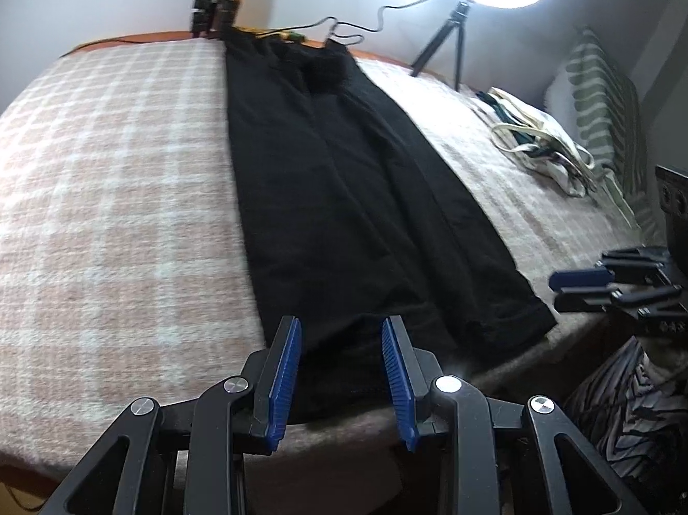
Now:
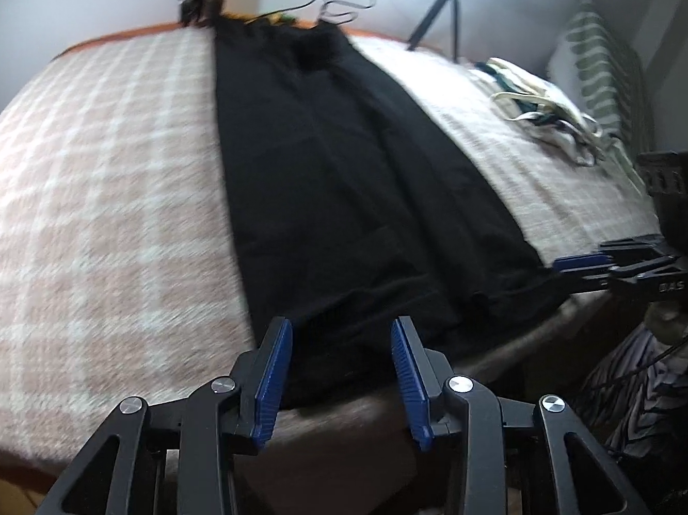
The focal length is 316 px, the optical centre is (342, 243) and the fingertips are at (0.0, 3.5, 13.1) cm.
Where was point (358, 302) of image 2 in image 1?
[365, 327]
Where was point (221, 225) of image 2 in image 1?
[235, 246]
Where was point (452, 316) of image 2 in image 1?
[450, 341]
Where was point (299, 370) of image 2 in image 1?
[310, 387]
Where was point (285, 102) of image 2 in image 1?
[296, 125]
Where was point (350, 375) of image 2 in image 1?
[355, 392]
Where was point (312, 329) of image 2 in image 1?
[323, 350]
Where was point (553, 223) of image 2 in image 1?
[543, 254]
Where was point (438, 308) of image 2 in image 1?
[437, 332]
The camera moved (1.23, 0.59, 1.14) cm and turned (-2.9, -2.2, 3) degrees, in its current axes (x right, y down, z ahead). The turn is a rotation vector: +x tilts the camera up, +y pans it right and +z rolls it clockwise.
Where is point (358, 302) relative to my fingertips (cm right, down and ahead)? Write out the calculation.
In image 1: (365, 327)
Lens distortion: small
With the camera's turn undone = (365, 327) rotated by (2.9, 2.2, -3) degrees = (381, 309)
Parallax in x = 381 - 358 = 23 px
Pixels from centre = 381 - 342 = 39 px
Depth = (focal length * move right - pixels from centre * move ahead) / parallax = (316 * 1.23 - 39 * 1.14) / 23 = (388.68 - 44.46) / 23 = 344.22 / 23 = 15.0 cm
Right of the camera = (x - centre x) * depth / focal length = (358 - 342) * 15.0 / 316 = 0.8 cm
Down from the camera = (y - centre y) * depth / focal length = (302 - 243) * 15.0 / 316 = 2.8 cm
Offset = (right, down, depth) - fingertips = (0.8, 2.8, 15.0) - (0.0, 3.5, 13.1) = (0.8, -0.7, 1.9) cm
Is that point where the fingertips would close? no
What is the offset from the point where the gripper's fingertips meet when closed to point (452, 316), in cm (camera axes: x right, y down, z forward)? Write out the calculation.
In image 1: (450, 341)
Lens distortion: too large to triangulate
Estimated depth ~ 15.8 cm
Right of the camera ~ 5.9 cm
Down from the camera ~ 3.9 cm
Offset = (right, down, depth) - fingertips = (5.9, 3.9, 15.8) - (0.0, 3.5, 13.1) = (5.9, 0.4, 2.7) cm
Is that point where the fingertips would close? no
